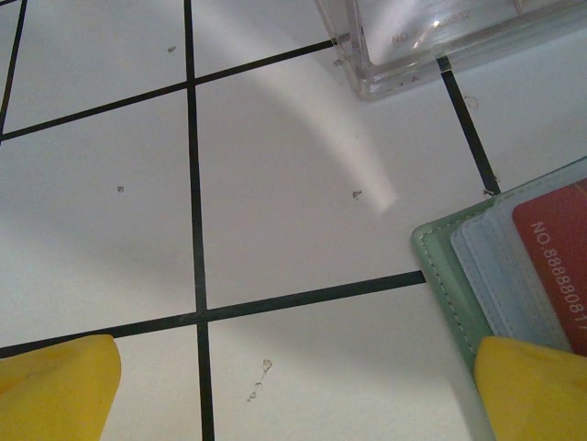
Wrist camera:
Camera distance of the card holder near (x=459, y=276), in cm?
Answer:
Approx. 10.1cm.
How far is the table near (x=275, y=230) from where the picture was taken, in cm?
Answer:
Approx. 12.5cm.
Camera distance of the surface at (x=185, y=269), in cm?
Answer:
Approx. 12.7cm.
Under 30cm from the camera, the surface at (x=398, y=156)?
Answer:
Yes.
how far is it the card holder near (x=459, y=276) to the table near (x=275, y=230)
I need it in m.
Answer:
Approx. 0.059m.
